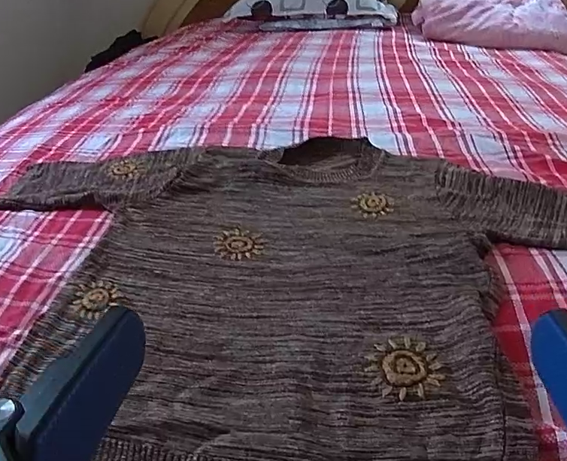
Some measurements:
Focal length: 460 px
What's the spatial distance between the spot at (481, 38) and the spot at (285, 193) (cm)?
That's roughly 110.4cm.
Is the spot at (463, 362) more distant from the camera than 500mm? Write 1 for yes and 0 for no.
0
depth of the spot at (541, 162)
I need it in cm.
Its depth is about 59.4cm.
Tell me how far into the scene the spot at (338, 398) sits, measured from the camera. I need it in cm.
That's 30.6cm.
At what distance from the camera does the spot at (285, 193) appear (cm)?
About 56.8cm from the camera.
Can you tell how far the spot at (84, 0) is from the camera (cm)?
Estimated at 198.6cm.
